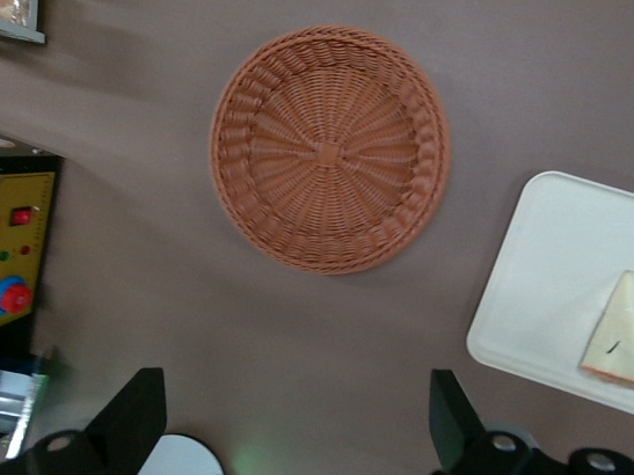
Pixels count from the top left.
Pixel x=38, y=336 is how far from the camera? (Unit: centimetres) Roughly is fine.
Relative to the camera, pixel x=38, y=336 sits at a depth of 74 cm.

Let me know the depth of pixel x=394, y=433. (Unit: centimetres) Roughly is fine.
The camera is separated from pixel x=394, y=433 by 64 cm.

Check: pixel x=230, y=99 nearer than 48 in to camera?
Yes

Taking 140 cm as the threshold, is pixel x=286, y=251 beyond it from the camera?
No

